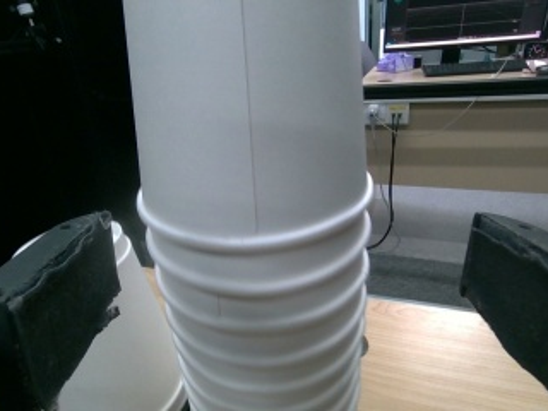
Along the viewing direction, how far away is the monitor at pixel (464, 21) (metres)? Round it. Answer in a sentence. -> I'd estimate 1.6 metres.
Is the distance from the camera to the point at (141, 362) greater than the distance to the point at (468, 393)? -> no
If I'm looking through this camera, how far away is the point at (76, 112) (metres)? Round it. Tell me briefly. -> 1.3 metres or so.
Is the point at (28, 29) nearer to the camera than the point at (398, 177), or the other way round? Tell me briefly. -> the point at (28, 29)
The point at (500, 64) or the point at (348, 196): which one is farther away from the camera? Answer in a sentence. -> It would be the point at (500, 64).
